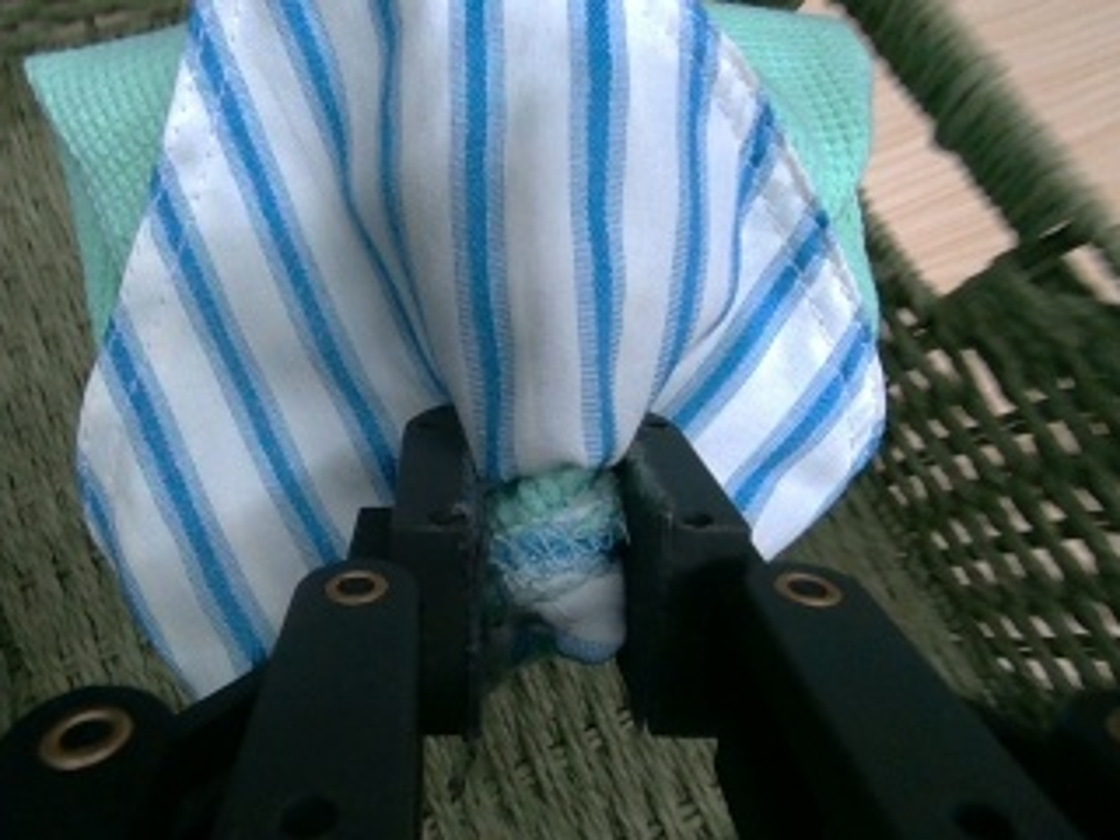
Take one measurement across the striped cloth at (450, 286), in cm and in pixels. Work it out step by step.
Real size ≈ 9.5 cm
Edge pixels: (95, 373), (813, 198)
Size in pixels = √((813 − 95)² + (373 − 198)²) = 739 px
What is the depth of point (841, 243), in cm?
10.2
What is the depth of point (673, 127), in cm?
8.6
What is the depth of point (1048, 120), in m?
0.298
